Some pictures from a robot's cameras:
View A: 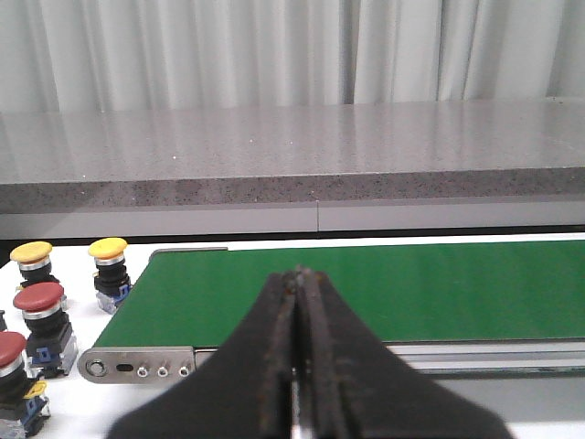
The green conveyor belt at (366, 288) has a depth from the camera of 14.8 in.
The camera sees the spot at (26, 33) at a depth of 40.1 in.
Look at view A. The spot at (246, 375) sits 2.7 in from the camera.
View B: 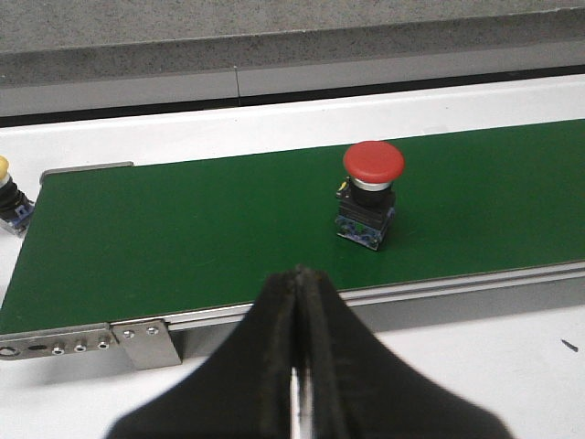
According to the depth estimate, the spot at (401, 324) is 14.2 in from the camera.
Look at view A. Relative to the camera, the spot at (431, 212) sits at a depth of 24.3 in.
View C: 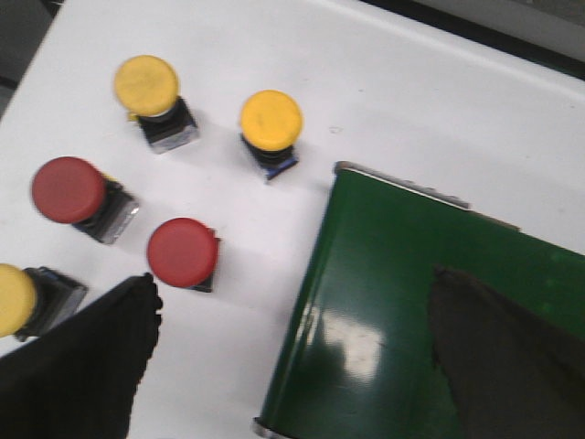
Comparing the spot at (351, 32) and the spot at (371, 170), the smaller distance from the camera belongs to the spot at (371, 170).
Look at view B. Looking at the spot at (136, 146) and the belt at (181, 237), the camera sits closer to the belt at (181, 237).
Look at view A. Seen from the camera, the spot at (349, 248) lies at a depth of 17.6 in.
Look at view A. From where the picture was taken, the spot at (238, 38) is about 41.0 in away.
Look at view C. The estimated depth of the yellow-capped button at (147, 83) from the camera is 10.4 in.
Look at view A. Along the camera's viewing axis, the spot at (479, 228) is 24.7 in out.
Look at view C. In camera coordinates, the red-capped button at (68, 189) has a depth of 9.7 in.
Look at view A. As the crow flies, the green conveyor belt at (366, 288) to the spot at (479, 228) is 12.7 in.
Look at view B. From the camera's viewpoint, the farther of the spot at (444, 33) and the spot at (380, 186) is the spot at (444, 33).
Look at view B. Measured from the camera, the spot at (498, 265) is 12.3 in away.
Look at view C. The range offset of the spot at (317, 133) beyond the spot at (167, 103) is 3.1 in.
